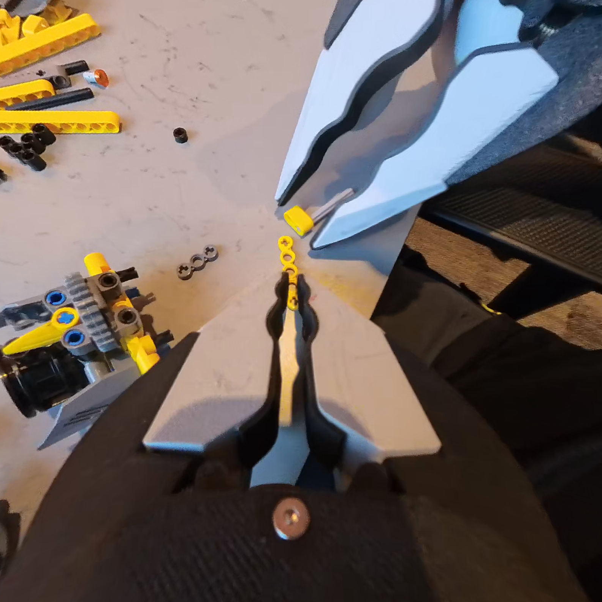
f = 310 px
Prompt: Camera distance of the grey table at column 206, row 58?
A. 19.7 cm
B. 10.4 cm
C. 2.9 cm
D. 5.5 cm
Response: A

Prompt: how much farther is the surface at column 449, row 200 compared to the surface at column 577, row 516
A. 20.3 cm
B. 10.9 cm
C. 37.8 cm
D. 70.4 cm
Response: B

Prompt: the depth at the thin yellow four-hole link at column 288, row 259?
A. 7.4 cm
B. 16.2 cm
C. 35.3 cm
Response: B

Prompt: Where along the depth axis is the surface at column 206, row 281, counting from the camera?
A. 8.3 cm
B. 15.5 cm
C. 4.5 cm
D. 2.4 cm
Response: B

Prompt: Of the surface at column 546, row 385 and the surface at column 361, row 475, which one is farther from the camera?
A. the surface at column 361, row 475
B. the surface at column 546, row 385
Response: B

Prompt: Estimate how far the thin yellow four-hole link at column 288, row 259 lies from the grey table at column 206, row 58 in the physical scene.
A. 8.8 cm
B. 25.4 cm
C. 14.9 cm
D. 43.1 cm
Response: C

